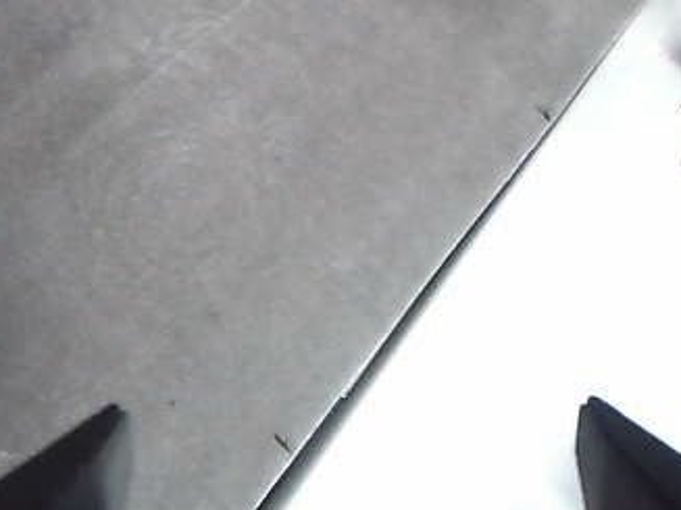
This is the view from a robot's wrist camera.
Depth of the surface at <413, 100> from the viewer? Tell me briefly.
Around 0.444 meters.
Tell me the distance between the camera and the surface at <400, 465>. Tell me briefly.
About 0.388 meters.
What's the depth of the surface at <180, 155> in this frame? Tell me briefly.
That's 0.385 meters.
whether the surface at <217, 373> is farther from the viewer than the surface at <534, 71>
no
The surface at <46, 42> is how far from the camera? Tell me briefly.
0.374 meters or so.
